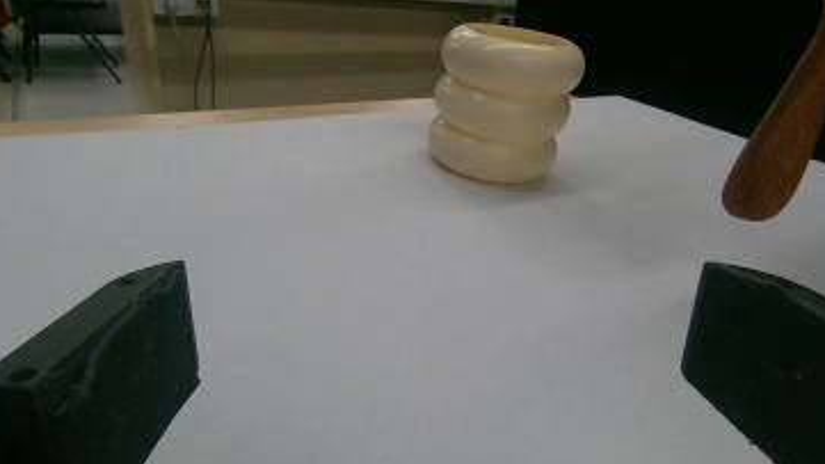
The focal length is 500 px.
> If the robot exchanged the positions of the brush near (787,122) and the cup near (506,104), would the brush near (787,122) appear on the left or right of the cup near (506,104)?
Left
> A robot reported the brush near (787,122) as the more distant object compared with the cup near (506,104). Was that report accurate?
No
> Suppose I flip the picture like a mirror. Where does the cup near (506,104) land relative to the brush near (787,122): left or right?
Right
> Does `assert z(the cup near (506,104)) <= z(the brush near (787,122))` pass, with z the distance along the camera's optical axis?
No
